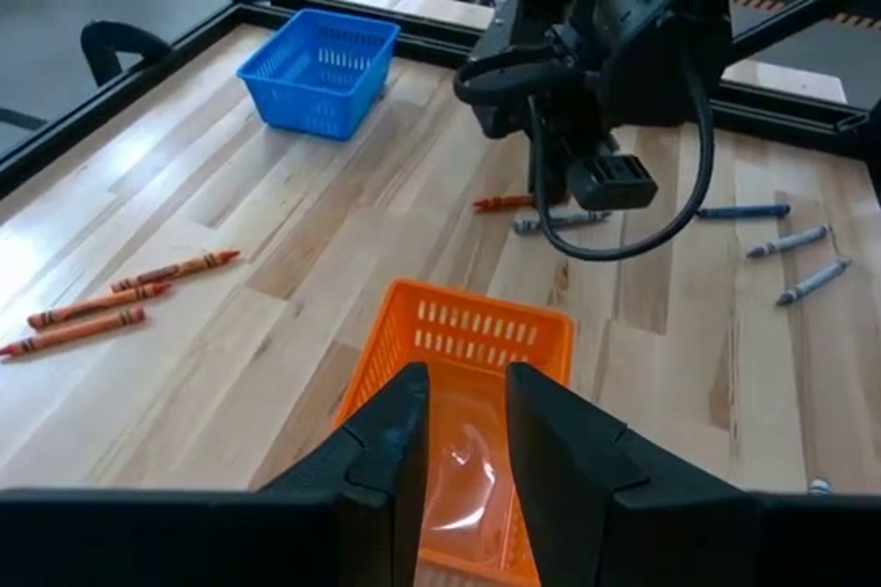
Seen from the camera, in which direction would pushing the bluish crayon at x=814, y=282 sideways first bring it nearer to the orange crayon at x=64, y=335: left or right?
a: right b: left
b: left
If someone meant to list the bluish crayon at x=814, y=282 and the orange crayon at x=64, y=335 from right to left but mistakenly went left to right, which would they name first, the orange crayon at x=64, y=335 or the bluish crayon at x=814, y=282?
a: the bluish crayon b: the orange crayon
b: the orange crayon
